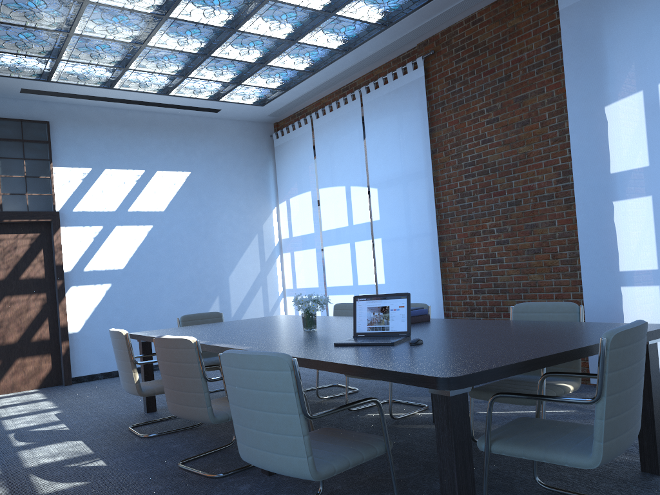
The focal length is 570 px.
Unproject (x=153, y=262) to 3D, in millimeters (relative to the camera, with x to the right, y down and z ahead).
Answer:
(-2714, -128, 8793)

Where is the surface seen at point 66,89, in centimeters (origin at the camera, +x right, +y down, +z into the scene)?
(-353, -242, 766)

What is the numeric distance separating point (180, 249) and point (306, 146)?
259 cm

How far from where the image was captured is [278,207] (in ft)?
33.1

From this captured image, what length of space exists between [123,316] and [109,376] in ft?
2.92

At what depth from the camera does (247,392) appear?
2.60 meters

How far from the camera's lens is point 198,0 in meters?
5.59

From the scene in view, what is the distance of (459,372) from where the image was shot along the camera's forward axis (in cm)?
226

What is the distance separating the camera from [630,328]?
7.82ft

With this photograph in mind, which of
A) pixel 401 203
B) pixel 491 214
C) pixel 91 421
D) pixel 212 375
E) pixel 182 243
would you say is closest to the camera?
pixel 91 421

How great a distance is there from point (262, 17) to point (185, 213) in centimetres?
388

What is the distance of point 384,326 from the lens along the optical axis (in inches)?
140

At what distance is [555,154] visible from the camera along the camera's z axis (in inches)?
220

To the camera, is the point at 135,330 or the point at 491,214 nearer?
the point at 491,214

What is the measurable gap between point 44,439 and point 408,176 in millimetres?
4926

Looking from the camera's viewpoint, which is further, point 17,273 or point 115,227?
point 115,227

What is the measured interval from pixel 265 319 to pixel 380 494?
11.1ft

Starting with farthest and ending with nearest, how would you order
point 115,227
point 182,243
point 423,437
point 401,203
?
point 182,243
point 115,227
point 401,203
point 423,437

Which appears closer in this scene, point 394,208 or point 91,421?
point 91,421

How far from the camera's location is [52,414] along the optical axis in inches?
239

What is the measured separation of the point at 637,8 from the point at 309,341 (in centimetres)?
394

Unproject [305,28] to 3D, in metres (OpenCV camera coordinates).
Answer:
(-0.28, -2.71, 6.40)

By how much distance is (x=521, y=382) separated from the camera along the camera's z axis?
389 cm
